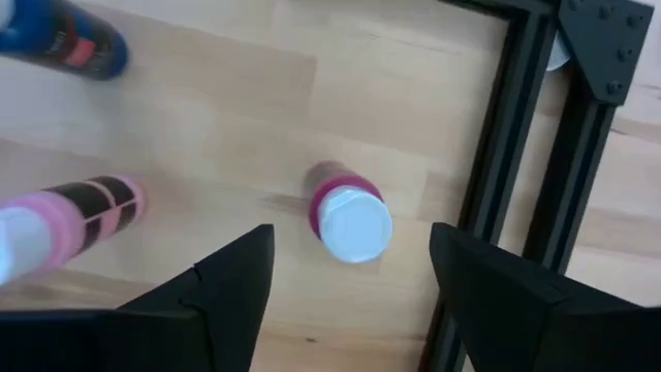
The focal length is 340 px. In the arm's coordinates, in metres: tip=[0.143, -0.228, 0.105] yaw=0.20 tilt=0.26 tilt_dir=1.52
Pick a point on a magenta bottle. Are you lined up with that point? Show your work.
Magenta bottle: pixel (56, 220)
Spot straight below the gripper: (354, 227)
Error right in the image: about -0.118 m
Error up in the image: about 0.001 m
Image right, in the arm's axes = (cos(yaw), sin(yaw)) = (cos(0.20), sin(0.20)) = (0.980, 0.199)
Image up, in the arm's axes = (-sin(yaw), cos(yaw)) = (-0.199, 0.980)
Move = error right * image right + error up * image up = -0.118 * (0.980, 0.199) + 0.001 * (-0.199, 0.980) = (-0.116, -0.023) m
Goal = tip + move = (0.143, -0.228) + (-0.116, -0.023) = (0.027, -0.251) m
Length of the move = sqrt((-0.116)^2 + (-0.023)^2) = 0.118 m
Lined up (within 0.02 m)? 0.118 >= 0.02, so no
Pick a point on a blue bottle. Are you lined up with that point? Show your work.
Blue bottle: pixel (58, 37)
Spot straight below the gripper: (354, 227)
Error right in the image: about -0.120 m
Error up in the image: about 0.075 m
Image right, in the arm's axes = (cos(yaw), sin(yaw)) = (cos(0.20), sin(0.20)) = (0.980, 0.199)
Image up, in the arm's axes = (-sin(yaw), cos(yaw)) = (-0.199, 0.980)
Move = error right * image right + error up * image up = -0.120 * (0.980, 0.199) + 0.075 * (-0.199, 0.980) = (-0.133, 0.050) m
Goal = tip + move = (0.143, -0.228) + (-0.133, 0.050) = (0.010, -0.178) m
Length of the move = sqrt((-0.133)^2 + 0.050^2) = 0.142 m
Lined up (within 0.02 m)? 0.142 >= 0.02, so no
